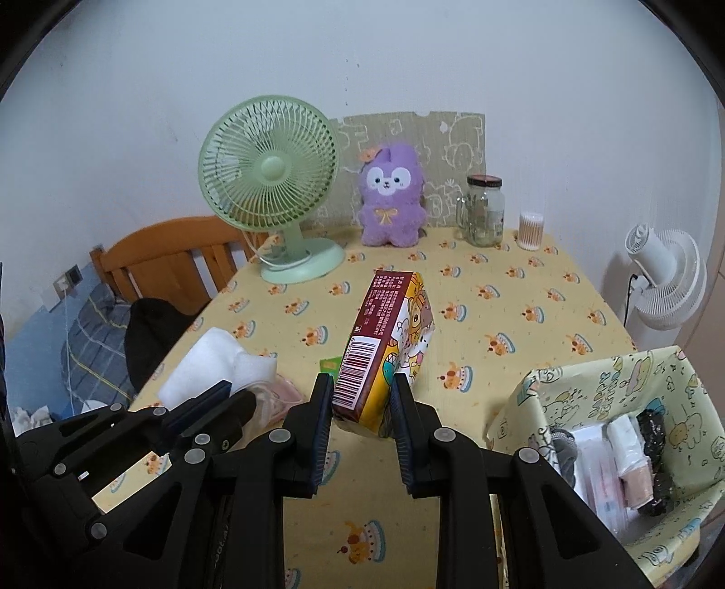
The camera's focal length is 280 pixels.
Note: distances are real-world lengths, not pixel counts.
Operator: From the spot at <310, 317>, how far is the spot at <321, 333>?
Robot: Just about 0.043 metres.
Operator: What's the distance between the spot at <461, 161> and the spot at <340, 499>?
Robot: About 0.641 metres apart.
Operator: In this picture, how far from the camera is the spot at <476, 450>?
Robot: Somewhere near 0.069 metres.
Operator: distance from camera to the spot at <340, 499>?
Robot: Its depth is about 0.190 metres.
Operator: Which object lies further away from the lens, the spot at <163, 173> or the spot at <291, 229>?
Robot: Farther: the spot at <163, 173>
